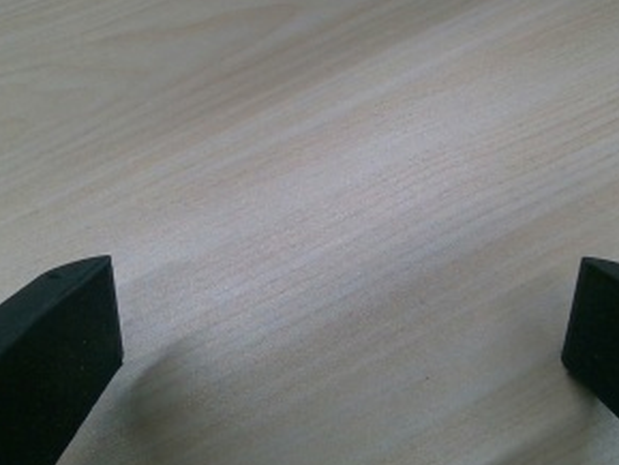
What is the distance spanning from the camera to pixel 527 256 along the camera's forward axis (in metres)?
0.15

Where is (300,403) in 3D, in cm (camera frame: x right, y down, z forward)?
(-0.2, 4.8, 13.0)

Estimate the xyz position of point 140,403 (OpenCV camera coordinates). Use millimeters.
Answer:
(-50, 50, 134)

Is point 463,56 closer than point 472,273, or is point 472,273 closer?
point 472,273

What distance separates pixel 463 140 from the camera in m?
0.18

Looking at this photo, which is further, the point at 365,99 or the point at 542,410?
the point at 365,99

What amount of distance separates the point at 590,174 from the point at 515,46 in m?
0.07

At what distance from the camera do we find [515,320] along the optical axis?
0.14 meters

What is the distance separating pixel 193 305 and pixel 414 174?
89 mm

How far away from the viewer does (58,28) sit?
22.2 centimetres

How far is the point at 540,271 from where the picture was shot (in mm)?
146

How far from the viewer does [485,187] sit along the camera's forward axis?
16.3cm

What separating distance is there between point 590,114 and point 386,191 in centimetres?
9.0

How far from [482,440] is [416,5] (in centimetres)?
19.2

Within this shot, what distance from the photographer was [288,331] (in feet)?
0.46

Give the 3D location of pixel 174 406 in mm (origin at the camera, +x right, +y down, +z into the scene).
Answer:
(-39, 50, 133)

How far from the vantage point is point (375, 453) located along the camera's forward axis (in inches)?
4.87

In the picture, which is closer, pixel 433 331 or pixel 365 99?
pixel 433 331

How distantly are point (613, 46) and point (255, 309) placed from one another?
191 mm

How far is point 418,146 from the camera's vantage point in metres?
0.17

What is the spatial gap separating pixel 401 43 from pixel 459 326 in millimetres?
133
